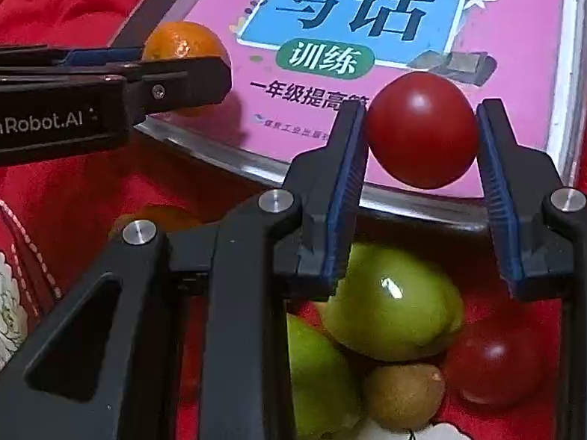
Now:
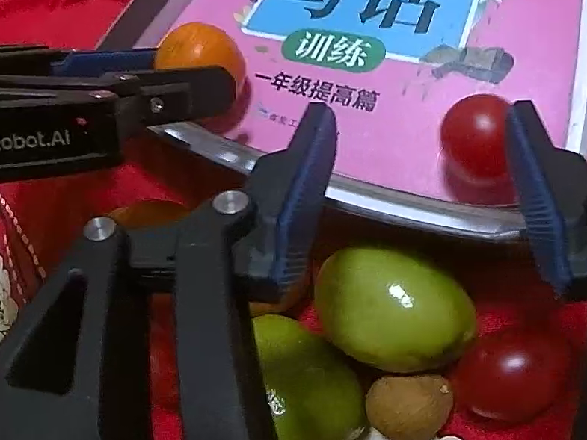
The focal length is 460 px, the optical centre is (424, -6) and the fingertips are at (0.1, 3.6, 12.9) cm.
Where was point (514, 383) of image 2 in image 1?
[500, 370]
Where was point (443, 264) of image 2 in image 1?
[430, 256]
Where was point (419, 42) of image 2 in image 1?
[407, 49]
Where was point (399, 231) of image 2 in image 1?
[389, 226]
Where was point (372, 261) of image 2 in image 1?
[363, 255]
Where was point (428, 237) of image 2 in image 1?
[414, 231]
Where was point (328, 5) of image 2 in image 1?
[319, 16]
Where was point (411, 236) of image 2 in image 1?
[399, 230]
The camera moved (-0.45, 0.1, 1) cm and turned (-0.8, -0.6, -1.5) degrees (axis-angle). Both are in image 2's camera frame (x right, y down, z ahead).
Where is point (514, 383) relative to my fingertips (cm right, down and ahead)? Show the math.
Same point in image 1: (500, 370)
Lens distortion: too large to triangulate
Depth by eye ≈ 8.7 cm
Right of the camera ≈ 2.4 cm
Down from the camera ≈ 10.3 cm
Offset = (right, down, depth) − fingertips = (2.4, 10.3, 8.7) − (0.1, 3.6, 12.9) = (2.3, 6.7, -4.2) cm
Between the fingers? no
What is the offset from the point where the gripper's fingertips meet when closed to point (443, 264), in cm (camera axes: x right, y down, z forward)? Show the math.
Same point in image 1: (430, 256)
Lens distortion: large, but it has little effect on this depth
With the camera's turn undone = (430, 256) rotated by (0.8, 0.6, 1.5) degrees = (428, 248)
Shift in y = 248 − 264 = -16 px
Pixels from centre = 248 − (-6) = 254 px
Depth = (focal length × move down − pixels from centre × move ahead) ÷ shift = (460 × 0.1 − 254 × 1) ÷ (-16) = (46 − 254) ÷ (-16) = -208 ÷ (-16) = 13.0 cm
Right of the camera ≈ 0.6 cm
Down from the camera ≈ 8.7 cm
Offset = (right, down, depth) − fingertips = (0.6, 8.7, 13.0) − (0.1, 3.6, 12.9) = (0.5, 5.1, 0.1) cm
Between the fingers? no
